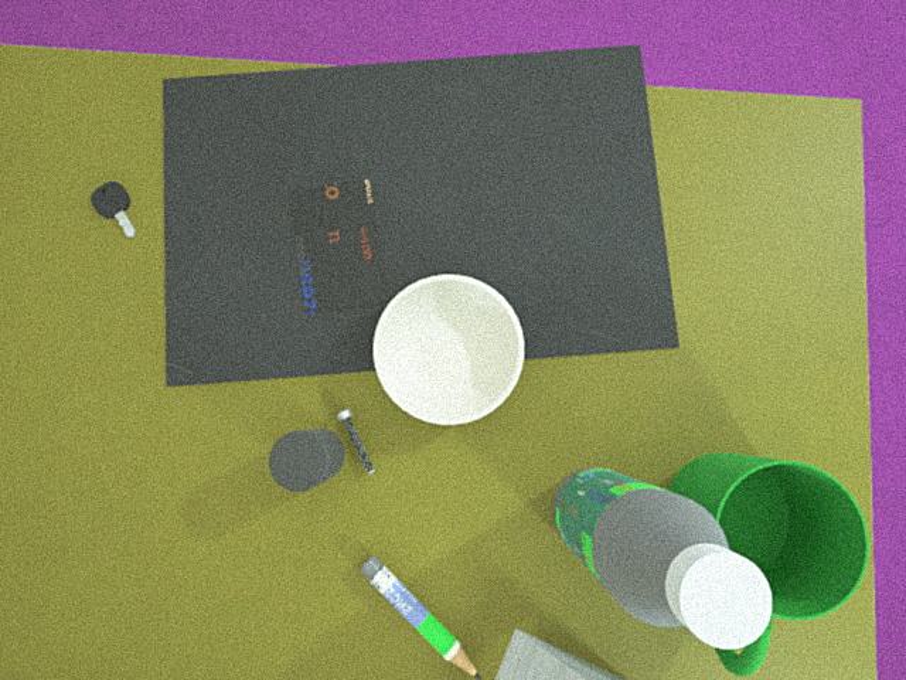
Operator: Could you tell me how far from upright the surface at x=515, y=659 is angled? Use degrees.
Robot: around 50°
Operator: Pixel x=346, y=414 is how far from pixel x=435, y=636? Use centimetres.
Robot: around 14.2cm
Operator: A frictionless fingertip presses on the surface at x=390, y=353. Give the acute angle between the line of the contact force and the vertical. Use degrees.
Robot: around 57°
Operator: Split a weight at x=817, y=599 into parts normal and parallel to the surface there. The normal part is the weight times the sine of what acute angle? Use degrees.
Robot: around 0°
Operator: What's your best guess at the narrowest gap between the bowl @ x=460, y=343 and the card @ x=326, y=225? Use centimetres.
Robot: around 2.1cm
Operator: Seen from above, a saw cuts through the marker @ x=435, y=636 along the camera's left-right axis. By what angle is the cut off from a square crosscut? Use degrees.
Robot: around 46°
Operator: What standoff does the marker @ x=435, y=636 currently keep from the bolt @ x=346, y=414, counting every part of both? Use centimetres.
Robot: around 4.9cm
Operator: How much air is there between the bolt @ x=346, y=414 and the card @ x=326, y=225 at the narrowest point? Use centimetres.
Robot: around 6.5cm
